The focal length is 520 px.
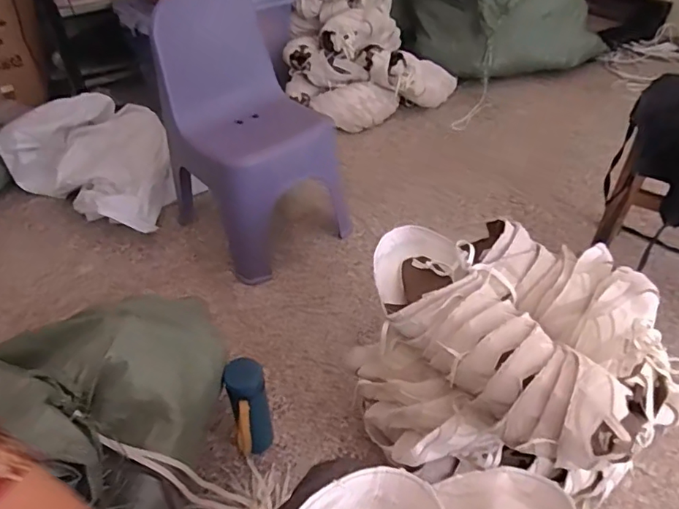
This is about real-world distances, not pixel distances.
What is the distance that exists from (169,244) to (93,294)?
223 mm

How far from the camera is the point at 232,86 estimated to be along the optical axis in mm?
1140

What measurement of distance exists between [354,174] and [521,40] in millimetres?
853

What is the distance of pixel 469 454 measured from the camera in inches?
29.57

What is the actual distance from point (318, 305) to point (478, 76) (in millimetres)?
1159

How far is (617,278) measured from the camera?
0.766 meters

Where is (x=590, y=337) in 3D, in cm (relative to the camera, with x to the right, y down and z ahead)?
(33.8, 11.3, 71.4)

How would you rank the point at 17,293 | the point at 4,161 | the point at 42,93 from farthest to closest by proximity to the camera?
the point at 42,93 > the point at 4,161 > the point at 17,293

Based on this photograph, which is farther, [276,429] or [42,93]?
[42,93]

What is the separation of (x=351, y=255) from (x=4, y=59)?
1.096 meters

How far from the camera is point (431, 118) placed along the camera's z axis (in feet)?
5.864

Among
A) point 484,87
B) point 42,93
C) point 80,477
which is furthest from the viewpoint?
point 484,87

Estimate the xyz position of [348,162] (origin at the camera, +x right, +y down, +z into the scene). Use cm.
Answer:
(2.4, -27.1, 153.2)

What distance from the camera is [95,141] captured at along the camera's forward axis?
4.511ft

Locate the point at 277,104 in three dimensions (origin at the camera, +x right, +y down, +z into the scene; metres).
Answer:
(-0.145, -0.346, 1.195)

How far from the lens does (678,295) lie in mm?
1209

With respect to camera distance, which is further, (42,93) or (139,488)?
(42,93)

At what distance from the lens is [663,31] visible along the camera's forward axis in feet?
7.330

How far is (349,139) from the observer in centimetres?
166.4

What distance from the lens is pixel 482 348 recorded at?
686 mm

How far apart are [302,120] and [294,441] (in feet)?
2.356

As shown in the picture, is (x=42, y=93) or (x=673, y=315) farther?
(x=42, y=93)

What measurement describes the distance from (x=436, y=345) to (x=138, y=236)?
0.882 metres
